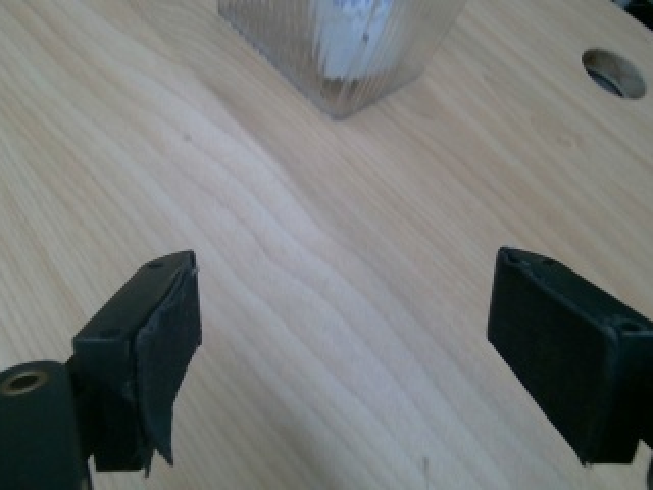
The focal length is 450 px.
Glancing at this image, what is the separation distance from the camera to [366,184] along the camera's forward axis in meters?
0.21

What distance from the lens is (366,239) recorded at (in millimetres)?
198

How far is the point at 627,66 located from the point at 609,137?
9.4 centimetres

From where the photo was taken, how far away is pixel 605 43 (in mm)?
334

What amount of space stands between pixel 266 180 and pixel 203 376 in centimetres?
9.0

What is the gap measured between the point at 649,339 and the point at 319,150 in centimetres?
17.0

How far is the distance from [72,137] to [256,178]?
8.0 cm

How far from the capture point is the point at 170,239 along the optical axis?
175mm

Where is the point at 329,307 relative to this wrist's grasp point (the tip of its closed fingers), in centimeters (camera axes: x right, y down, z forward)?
(-0.3, 1.8, 6.6)

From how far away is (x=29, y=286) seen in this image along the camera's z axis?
0.15 meters

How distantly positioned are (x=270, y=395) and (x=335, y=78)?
145 mm

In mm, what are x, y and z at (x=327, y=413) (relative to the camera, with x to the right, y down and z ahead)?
(0, 61, 160)

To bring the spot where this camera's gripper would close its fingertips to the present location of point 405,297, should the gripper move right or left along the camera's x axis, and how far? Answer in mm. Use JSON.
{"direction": "right", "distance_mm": 29}

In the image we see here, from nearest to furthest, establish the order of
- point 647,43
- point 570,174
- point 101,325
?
point 101,325 < point 570,174 < point 647,43

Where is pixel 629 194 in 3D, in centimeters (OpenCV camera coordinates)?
(17.3, -2.9, 25.8)

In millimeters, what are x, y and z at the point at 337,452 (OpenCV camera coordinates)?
(4, 72, 155)

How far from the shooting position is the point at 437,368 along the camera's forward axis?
17.8 centimetres

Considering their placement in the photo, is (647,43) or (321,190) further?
(647,43)

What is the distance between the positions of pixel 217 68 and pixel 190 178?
7.0 cm

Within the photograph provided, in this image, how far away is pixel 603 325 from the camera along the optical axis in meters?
0.07

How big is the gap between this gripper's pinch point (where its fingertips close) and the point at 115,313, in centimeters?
5.8

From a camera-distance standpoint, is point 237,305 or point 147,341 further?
point 237,305

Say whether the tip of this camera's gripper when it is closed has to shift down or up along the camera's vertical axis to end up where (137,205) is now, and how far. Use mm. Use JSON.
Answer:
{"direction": "up", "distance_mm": 23}

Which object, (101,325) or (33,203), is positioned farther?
(33,203)

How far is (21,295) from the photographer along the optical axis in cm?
15.1

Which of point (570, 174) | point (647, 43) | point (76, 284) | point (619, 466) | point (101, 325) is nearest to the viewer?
point (101, 325)

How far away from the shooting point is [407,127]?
0.783 feet
